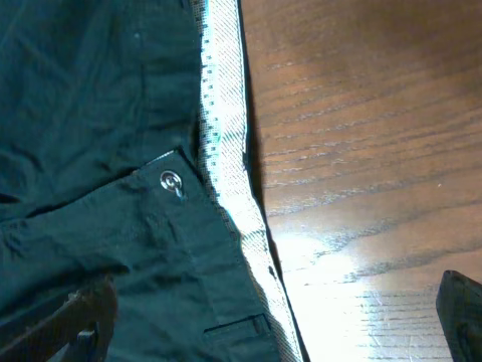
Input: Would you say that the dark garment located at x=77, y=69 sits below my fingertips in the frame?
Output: No.
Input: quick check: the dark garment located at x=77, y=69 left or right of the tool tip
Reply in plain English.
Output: The side of the gripper that the dark garment located at x=77, y=69 is on is the left.
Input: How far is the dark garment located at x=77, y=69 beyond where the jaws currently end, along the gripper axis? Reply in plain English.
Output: Along the tool axis, the dark garment located at x=77, y=69 sits beyond the tool tip by 17.7 cm.
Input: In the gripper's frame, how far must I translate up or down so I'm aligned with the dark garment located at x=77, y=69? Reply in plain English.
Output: For the arm to point straight at the dark garment located at x=77, y=69, its up/down shift in the end effector's frame is 4.6 cm up.
